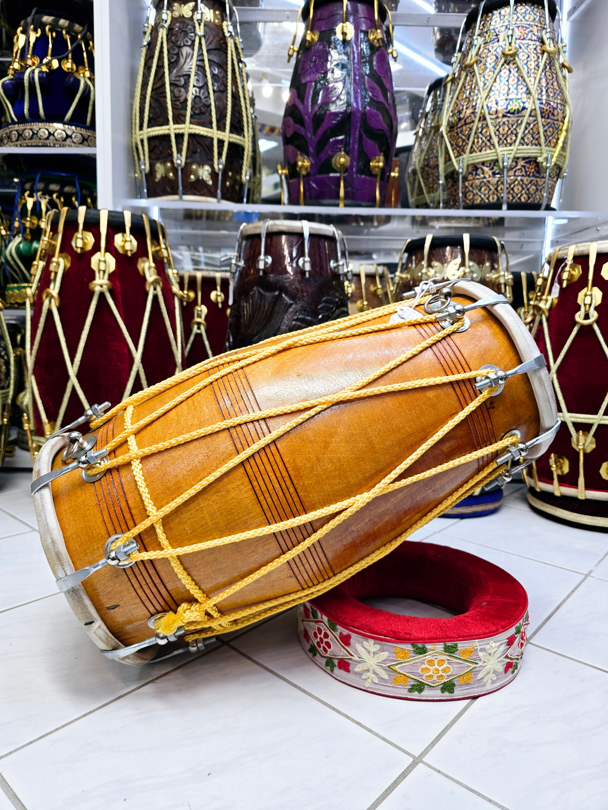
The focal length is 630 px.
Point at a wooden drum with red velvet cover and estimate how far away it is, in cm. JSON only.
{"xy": [97, 315], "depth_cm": 95.0}
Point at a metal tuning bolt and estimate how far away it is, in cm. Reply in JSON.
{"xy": [107, 560], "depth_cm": 55.7}
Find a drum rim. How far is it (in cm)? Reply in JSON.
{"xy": [66, 562], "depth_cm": 56.8}
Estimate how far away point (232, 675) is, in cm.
64.4
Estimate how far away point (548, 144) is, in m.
1.286
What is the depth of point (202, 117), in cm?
128.0
